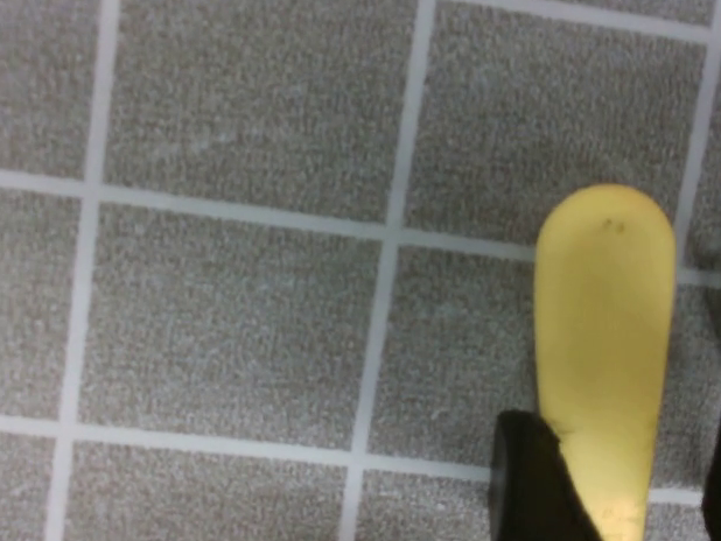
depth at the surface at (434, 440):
12.4 cm
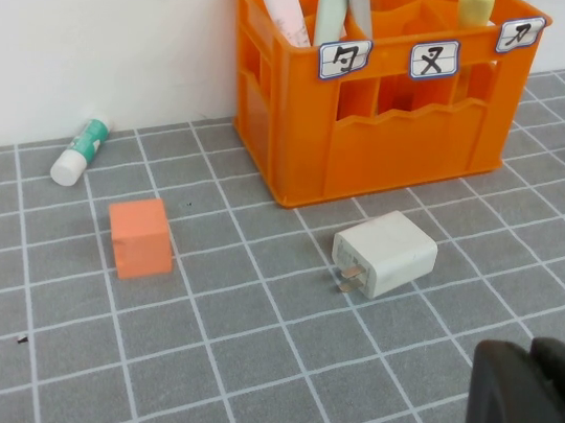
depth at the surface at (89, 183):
50.7 cm
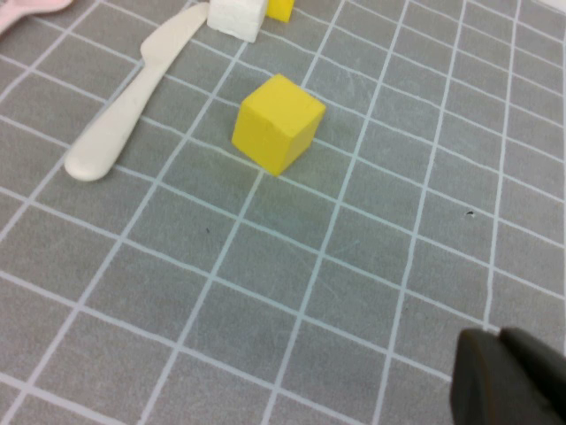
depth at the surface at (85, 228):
26.5 cm
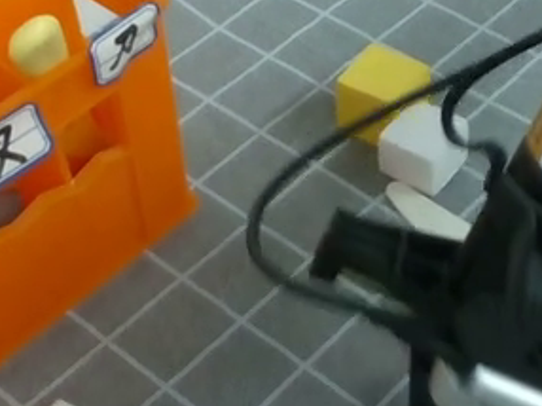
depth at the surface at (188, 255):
57.3 cm
